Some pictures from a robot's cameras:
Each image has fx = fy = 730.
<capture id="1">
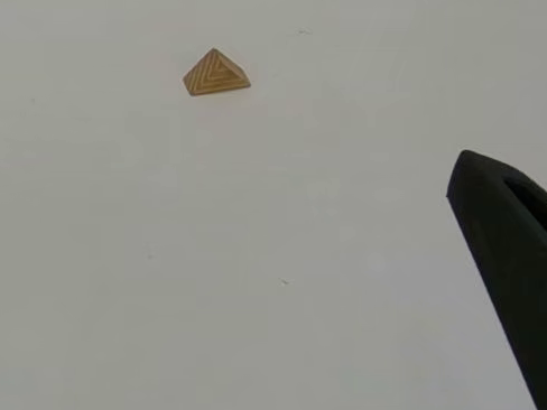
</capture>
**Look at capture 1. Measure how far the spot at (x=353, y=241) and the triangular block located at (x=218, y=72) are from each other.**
About 0.184 m.

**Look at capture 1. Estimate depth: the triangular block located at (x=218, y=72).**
About 0.553 m.

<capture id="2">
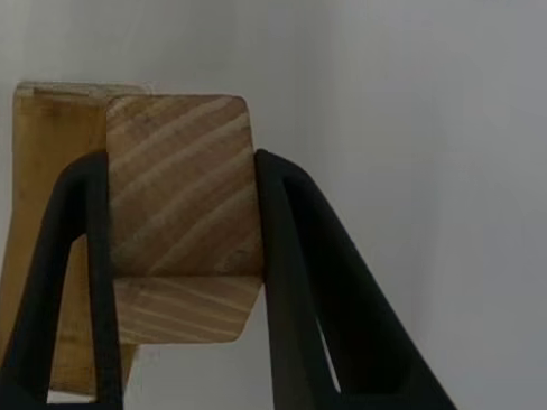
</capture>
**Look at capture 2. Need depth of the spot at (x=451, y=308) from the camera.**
About 0.211 m.

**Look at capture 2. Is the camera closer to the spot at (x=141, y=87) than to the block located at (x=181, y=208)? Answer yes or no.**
No.

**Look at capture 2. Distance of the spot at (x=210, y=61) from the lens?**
About 0.176 m.

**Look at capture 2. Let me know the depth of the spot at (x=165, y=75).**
About 0.175 m.

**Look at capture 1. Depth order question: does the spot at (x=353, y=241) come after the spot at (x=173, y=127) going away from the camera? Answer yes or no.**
No.

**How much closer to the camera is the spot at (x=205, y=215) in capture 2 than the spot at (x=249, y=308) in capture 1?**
0.288 m.

